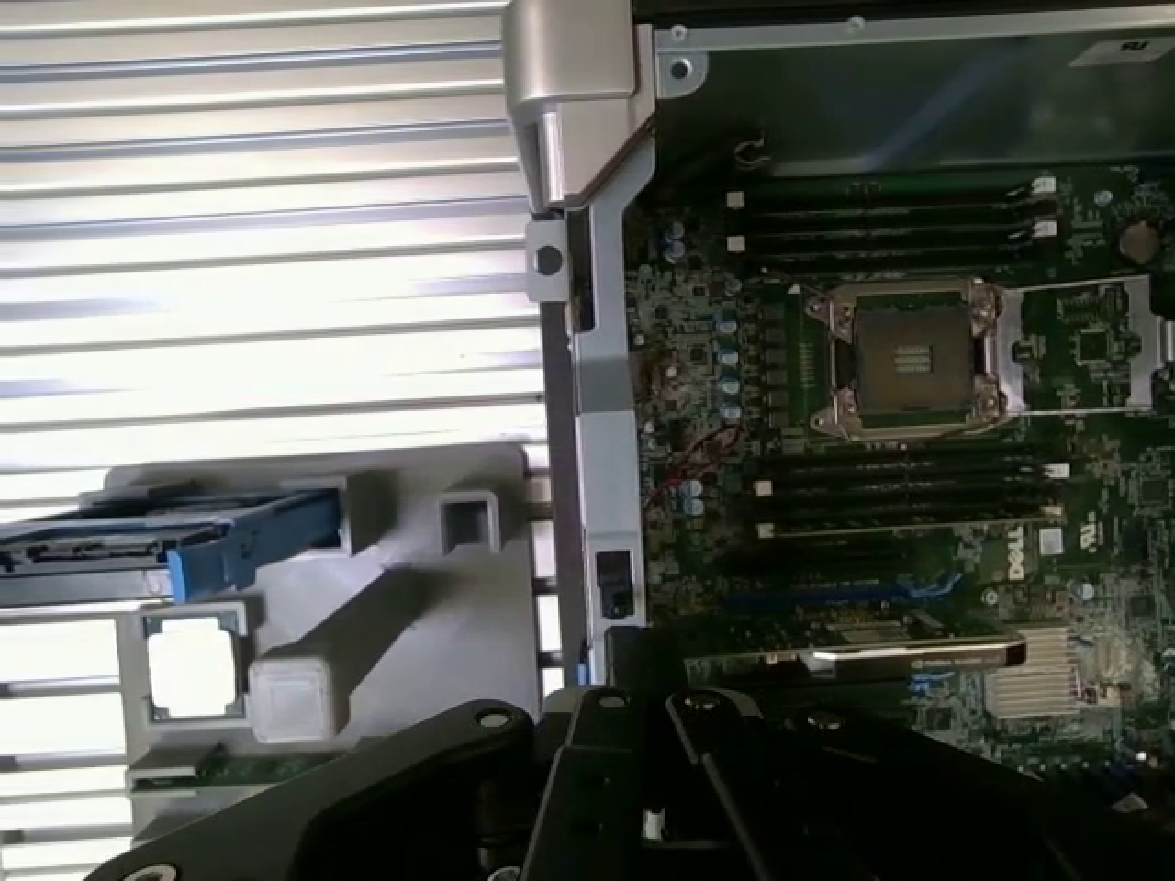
How wide is the chip near (915, 362), for grasping purposes? Roughly is fine. Write numbers in words.
=> Six centimetres.
Work out how far the circuit board near (847, 496) is from the camera's viewpoint. Roughly is fine. Write numbers in words.
=> Thirty-five centimetres.
From this vantage point, how far off is the chip near (915, 362)? Roughly is fine. Write numbers in words.
=> Thirty-five centimetres.
What's the length of the vector from the circuit board near (847, 496) to the chip near (915, 362)? Roughly is fine. Write numbers in words.
=> Seven centimetres.
